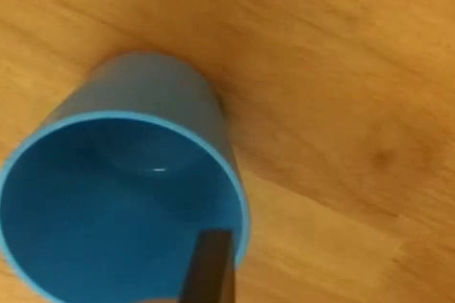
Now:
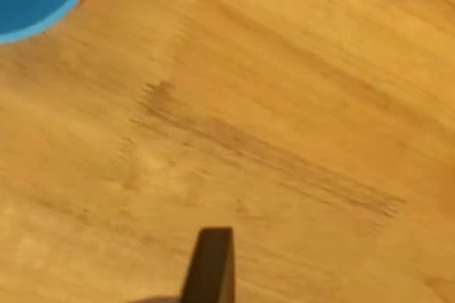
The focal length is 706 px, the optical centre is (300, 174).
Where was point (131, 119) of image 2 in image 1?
out of view
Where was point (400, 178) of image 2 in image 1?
hidden
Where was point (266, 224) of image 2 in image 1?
out of view
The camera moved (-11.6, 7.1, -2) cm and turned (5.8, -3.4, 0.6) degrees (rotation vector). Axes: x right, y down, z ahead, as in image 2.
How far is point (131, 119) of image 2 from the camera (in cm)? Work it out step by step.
Same point in image 1: out of view, so can't triangulate
Depth by eye ≈ 32.9 cm
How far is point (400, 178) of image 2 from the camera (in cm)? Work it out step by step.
Same point in image 1: hidden, so can't triangulate
Depth by eye ≈ 34.3 cm
